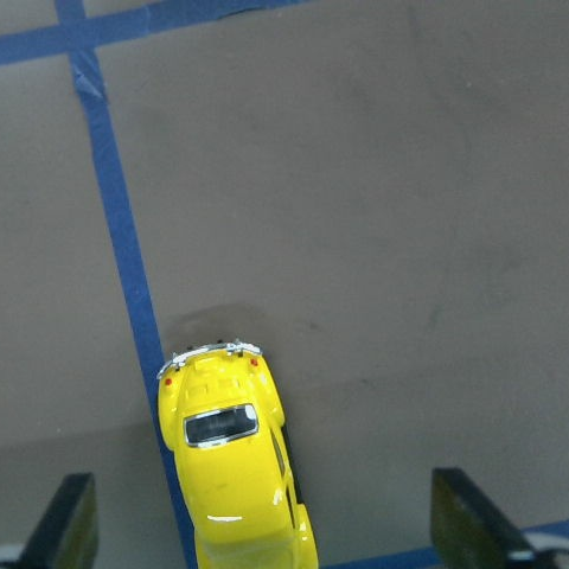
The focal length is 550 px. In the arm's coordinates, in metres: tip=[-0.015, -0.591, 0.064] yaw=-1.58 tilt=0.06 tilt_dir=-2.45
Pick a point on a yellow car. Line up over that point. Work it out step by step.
Yellow car: pixel (221, 409)
Where the gripper would land: (251, 442)
Gap right in the image ≈ -0.010 m
Gap up in the image ≈ 0.010 m
Image right, in the arm's axes = (cos(yaw), sin(yaw)) = (cos(-1.58), sin(-1.58)) = (-0.009, -1.000)
Image up, in the arm's axes = (-sin(yaw), cos(yaw)) = (1.000, -0.009)
Move = gap right × image right + gap up × image up = -0.010 × (-0.009, -1.000) + 0.010 × (1.000, -0.009) = (0.010, 0.010) m
Goal = tip + move = (-0.015, -0.591) + (0.010, 0.010) = (-0.005, -0.581) m
Distance to move = √(0.010² + 0.010²) = 0.014 m
Lined up before moving (within 0.02 m)? 0.014 < 0.02, so yes
